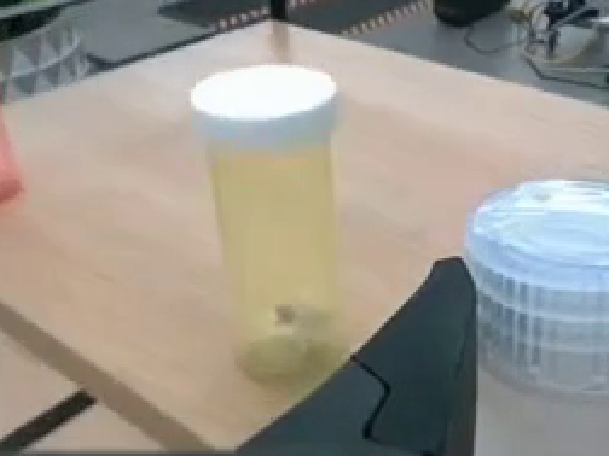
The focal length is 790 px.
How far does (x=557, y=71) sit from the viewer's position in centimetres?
280.6

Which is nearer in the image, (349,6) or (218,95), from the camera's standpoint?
(218,95)

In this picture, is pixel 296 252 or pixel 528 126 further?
pixel 528 126

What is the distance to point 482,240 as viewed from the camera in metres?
0.097

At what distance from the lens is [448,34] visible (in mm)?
3203

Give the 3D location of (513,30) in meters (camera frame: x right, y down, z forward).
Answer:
(0.886, -0.844, 3.206)

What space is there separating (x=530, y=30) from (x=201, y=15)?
1462 millimetres

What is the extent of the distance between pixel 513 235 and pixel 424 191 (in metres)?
0.140

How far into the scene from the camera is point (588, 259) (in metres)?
0.089

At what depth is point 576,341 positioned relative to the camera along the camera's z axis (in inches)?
3.39

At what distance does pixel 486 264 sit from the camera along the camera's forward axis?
93 mm

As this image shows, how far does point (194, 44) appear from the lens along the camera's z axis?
0.370 metres

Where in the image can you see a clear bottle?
(581,358)

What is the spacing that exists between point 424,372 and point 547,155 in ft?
0.632

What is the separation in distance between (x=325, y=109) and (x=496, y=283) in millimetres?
66

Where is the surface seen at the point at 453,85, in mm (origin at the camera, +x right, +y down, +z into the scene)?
(59, -57, 307)

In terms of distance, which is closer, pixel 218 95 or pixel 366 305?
pixel 218 95

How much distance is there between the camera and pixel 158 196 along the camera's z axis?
24.8 centimetres
